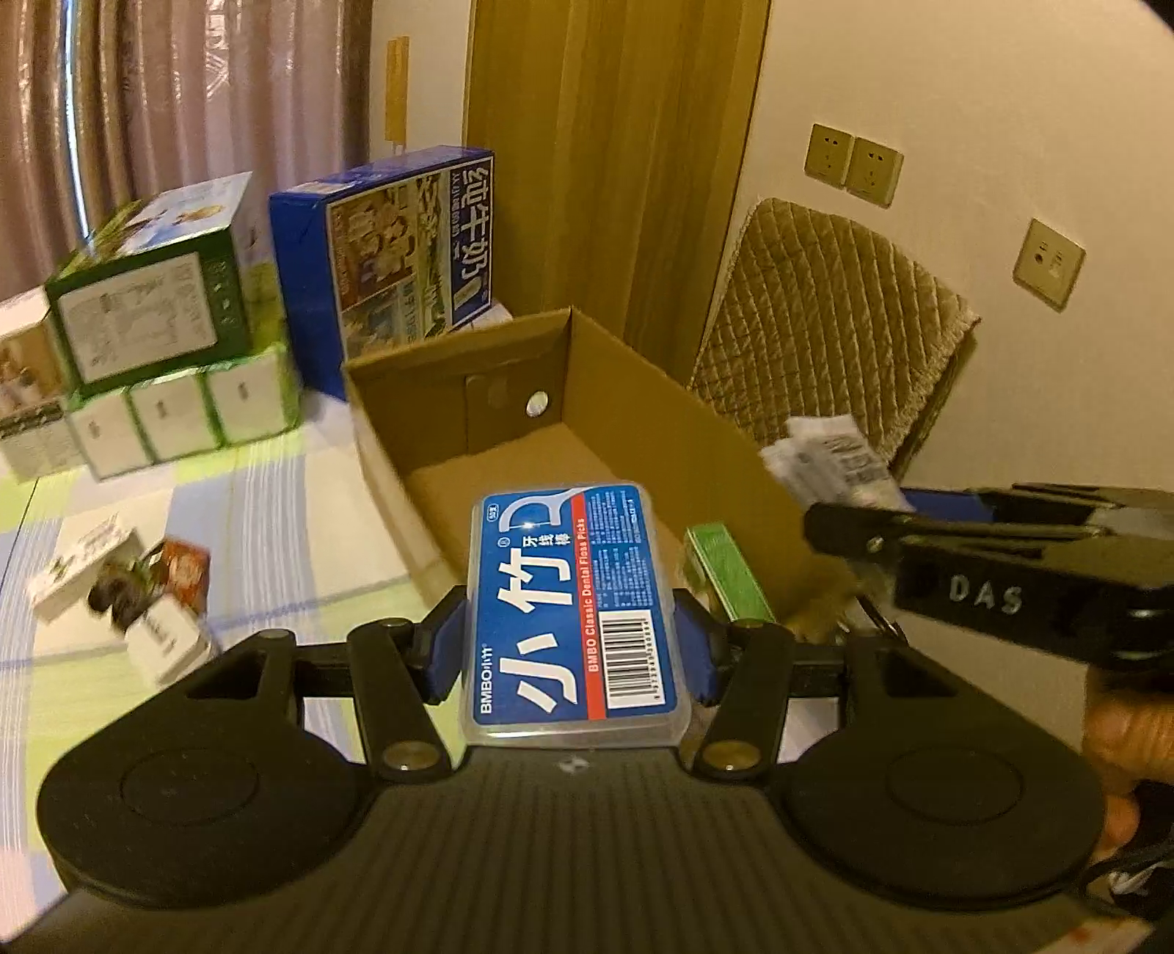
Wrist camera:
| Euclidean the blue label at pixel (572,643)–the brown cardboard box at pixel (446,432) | 37.9 centimetres |
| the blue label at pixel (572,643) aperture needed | 4.6 centimetres |
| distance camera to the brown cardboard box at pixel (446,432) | 48.1 centimetres |
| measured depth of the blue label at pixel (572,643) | 12.6 centimetres |
